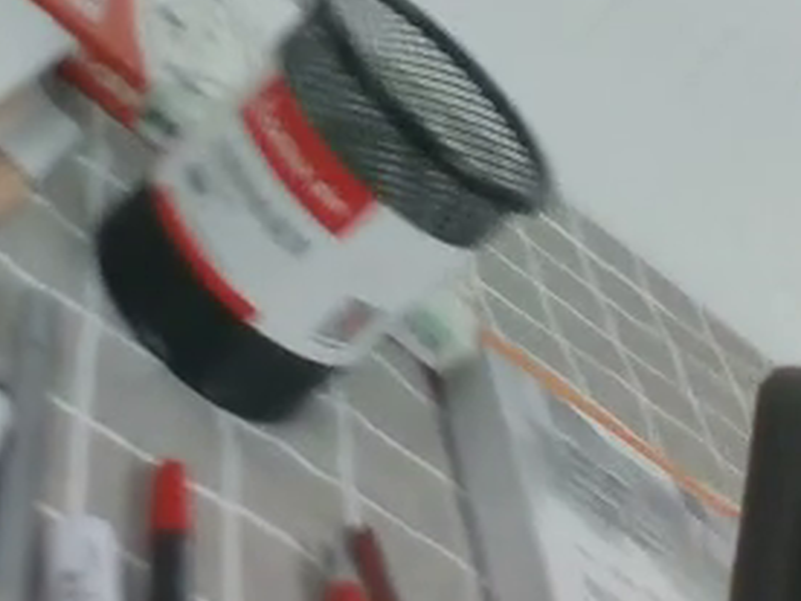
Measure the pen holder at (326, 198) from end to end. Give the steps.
True size ≈ 12.9 cm
Edge pixels: (163, 357), (465, 55)
Size in the image = √((465 - 163)² + (357 - 55)²) = 427 px
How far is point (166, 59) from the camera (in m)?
0.601
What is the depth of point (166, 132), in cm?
57.7
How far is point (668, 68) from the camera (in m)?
0.844
